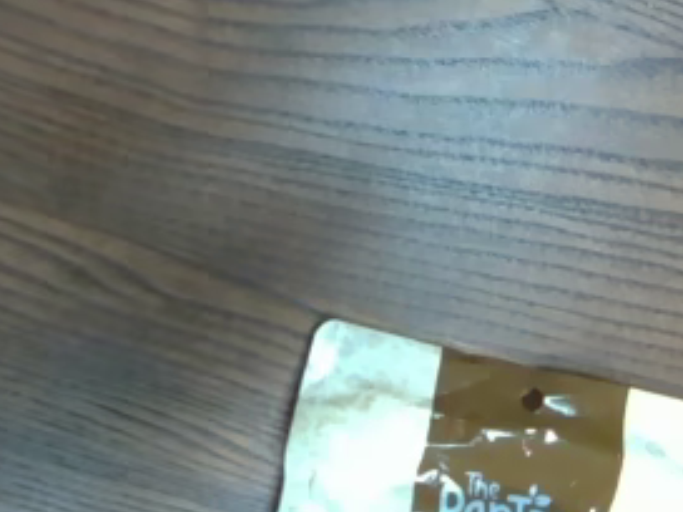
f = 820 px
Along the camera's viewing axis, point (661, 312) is 0.288 metres out.
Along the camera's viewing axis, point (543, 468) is 0.277 metres out.
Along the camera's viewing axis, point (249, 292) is 0.275 metres out.
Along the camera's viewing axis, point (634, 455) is 0.283 metres out.
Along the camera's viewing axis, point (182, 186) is 0.268 metres out.
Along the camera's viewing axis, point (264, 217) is 0.271 metres out.
